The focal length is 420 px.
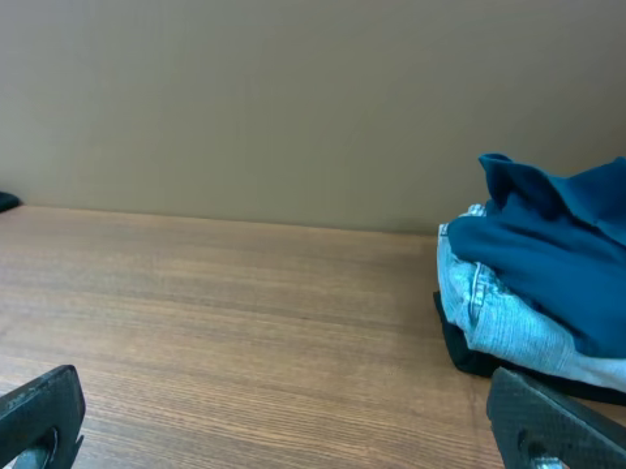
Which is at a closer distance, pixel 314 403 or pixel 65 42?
pixel 314 403

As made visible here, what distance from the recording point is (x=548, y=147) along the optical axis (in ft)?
1.773

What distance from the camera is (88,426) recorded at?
0.307 meters

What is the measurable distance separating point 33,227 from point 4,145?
0.518ft

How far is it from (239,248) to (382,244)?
7.79 inches

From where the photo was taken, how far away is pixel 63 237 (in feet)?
1.976

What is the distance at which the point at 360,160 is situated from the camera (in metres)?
0.586

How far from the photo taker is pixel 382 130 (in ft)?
1.843

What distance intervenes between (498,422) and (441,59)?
0.498 metres

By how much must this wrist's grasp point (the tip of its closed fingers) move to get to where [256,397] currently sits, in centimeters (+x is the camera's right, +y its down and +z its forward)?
(-4.1, 9.7, 24.2)

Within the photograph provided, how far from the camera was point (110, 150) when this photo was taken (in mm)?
641

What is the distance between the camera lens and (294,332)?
414 mm

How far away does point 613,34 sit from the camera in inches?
18.57

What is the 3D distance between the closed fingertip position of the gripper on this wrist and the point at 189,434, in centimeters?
25.3

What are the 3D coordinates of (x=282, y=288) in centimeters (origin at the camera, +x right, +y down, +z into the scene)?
(-3.5, 6.2, 48.6)

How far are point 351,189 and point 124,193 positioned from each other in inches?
14.42

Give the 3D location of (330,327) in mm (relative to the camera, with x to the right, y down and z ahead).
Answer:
(17, 92, 421)

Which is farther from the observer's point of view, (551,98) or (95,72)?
(95,72)

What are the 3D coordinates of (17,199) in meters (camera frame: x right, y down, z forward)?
(-0.517, -0.061, 0.714)

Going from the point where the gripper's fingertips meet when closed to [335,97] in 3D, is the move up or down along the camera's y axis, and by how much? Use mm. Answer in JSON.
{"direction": "up", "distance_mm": 213}

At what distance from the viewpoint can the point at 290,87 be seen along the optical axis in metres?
0.553

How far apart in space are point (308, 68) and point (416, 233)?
0.904ft

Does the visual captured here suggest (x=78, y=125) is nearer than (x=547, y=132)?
No

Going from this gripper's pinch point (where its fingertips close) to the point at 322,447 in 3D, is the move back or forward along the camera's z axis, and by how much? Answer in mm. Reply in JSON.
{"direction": "forward", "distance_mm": 203}

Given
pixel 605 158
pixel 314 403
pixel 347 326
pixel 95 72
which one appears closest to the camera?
pixel 314 403

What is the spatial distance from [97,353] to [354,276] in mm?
287

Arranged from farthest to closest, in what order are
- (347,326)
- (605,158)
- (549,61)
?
1. (605,158)
2. (549,61)
3. (347,326)
